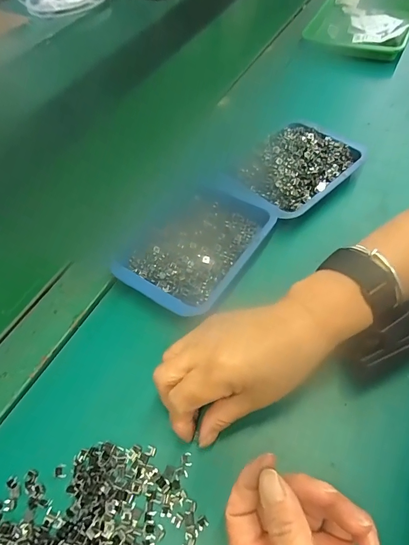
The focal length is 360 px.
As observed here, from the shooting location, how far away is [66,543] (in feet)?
0.77

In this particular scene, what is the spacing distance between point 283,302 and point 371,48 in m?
0.53

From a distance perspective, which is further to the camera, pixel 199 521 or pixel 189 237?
pixel 189 237

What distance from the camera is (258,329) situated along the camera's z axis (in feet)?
0.84

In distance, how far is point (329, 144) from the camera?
0.42 meters

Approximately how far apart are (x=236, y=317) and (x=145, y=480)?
0.13 metres

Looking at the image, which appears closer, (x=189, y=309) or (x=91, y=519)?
(x=91, y=519)

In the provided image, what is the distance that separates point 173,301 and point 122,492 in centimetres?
15.0

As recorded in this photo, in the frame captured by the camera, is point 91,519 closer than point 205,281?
Yes

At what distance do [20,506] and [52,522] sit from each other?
0.03 meters

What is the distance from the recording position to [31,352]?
0.32m

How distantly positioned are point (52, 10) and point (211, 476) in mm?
905

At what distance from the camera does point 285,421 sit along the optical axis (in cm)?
28.7

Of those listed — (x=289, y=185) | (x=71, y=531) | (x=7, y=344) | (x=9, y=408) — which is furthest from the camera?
(x=289, y=185)

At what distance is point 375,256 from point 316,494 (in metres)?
0.17

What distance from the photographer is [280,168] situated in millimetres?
403

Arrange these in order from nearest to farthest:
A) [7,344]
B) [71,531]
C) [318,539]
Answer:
[318,539], [71,531], [7,344]

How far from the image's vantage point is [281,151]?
41.6 centimetres

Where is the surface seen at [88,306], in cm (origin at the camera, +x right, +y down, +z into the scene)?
(-11.2, 3.3, 34.6)

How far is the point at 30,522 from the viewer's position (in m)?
0.25

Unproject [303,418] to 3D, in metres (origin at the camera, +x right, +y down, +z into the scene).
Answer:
(0.079, 0.117, 0.287)

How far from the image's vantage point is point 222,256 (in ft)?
1.20

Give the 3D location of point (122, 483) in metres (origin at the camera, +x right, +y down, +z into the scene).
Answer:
(-0.059, 0.152, 0.259)
